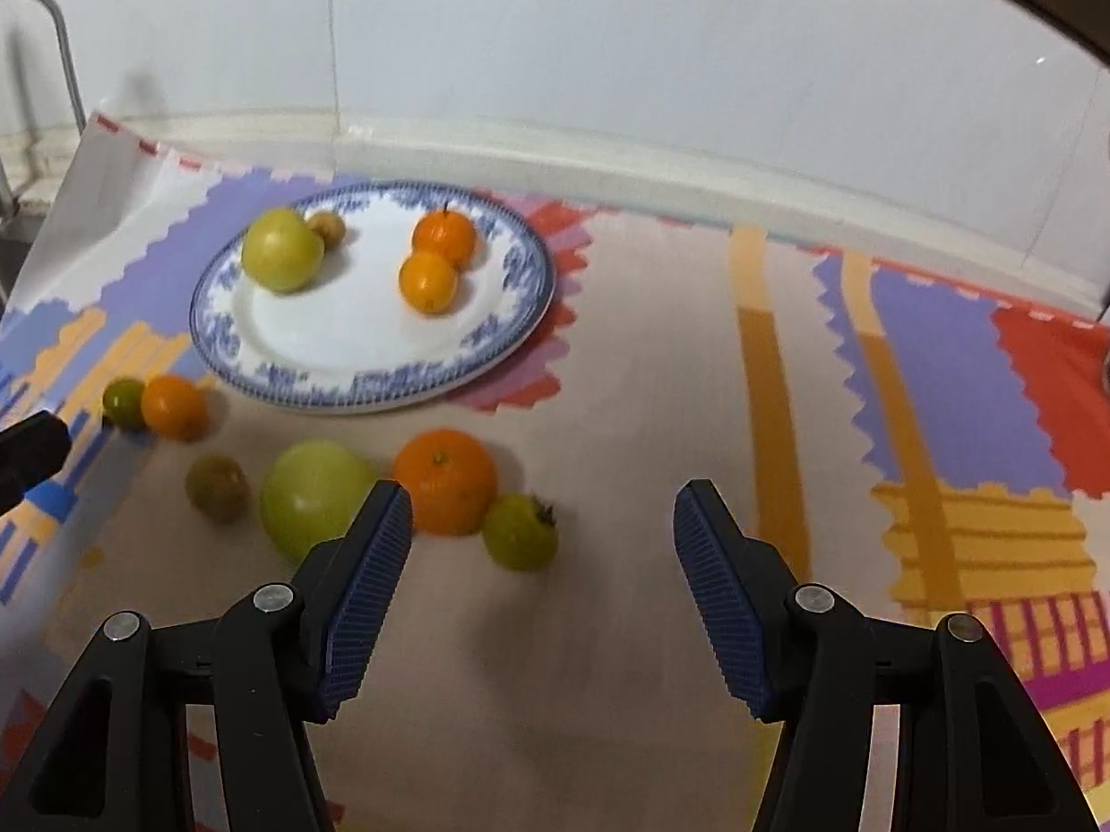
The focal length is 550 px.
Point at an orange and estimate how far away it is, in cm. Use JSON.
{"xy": [447, 470], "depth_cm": 19.1}
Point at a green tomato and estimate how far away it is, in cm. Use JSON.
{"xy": [318, 483], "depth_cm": 17.1}
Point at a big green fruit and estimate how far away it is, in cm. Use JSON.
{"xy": [283, 253], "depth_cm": 28.3}
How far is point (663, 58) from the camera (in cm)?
32.1
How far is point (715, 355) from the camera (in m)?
0.295
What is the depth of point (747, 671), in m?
0.068
